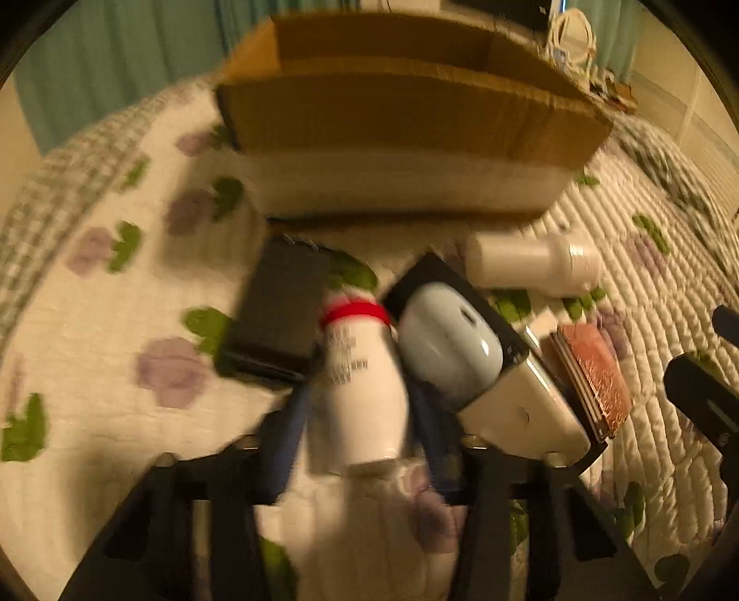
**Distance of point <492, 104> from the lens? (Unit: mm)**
It's about 83mm away.

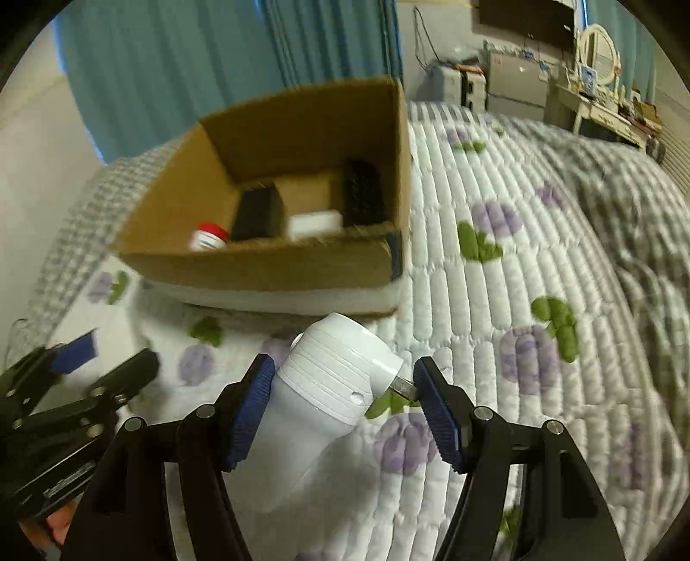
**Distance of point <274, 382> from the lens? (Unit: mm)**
It's about 102mm away.

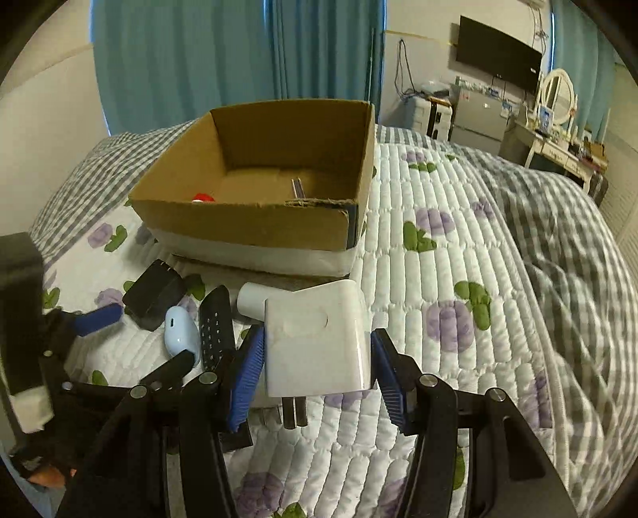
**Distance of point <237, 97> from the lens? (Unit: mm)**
It's about 1325mm away.

